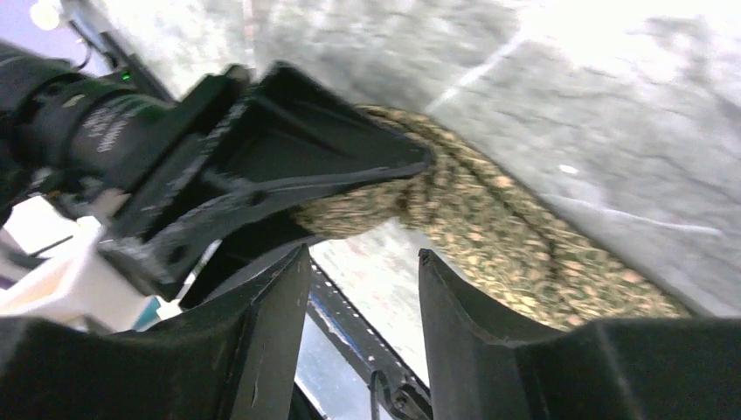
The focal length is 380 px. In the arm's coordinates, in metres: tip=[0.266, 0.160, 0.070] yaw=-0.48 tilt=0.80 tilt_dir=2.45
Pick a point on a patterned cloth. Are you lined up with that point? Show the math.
Patterned cloth: pixel (529, 260)
Where the gripper would land if lowered vertically: (452, 190)
Error right in the image ≈ 0.043 m
Error up in the image ≈ -0.014 m
Image right, in the arm's axes = (cos(yaw), sin(yaw)) = (cos(-0.48), sin(-0.48)) = (0.887, -0.462)
Image up, in the arm's axes = (-sin(yaw), cos(yaw)) = (0.462, 0.887)
Move = error right × image right + error up × image up = 0.043 × (0.887, -0.462) + (-0.014) × (0.462, 0.887) = (0.032, -0.032) m
New position = tip + move = (0.266, 0.160) + (0.032, -0.032) = (0.298, 0.128) m
Distance to move = √(0.032² + (-0.032)²) = 0.045 m
Lined up (within 0.02 m)? 0.045 ≥ 0.02, so no
